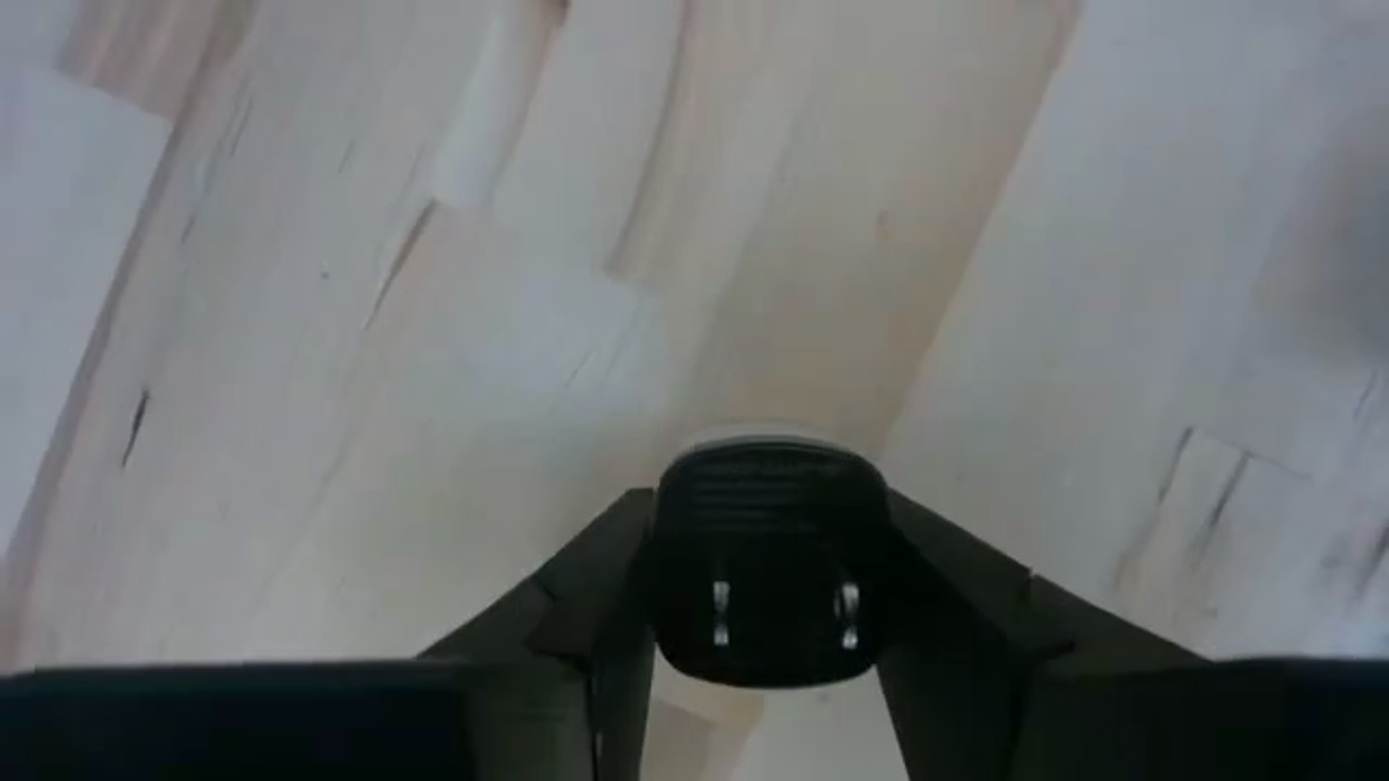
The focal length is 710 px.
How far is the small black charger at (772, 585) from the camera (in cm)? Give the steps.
True span ≈ 3.0 cm
Edge pixels: (768, 689), (780, 439)
Apparent span = √((780 - 768)² + (689 - 439)²) = 250 px
Distance from the camera = focal length · true span / apparent span = 710 · 3.0 / 250 = 8.5 cm
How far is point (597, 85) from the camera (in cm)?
11.3
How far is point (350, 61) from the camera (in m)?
0.114
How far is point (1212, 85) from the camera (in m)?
0.109
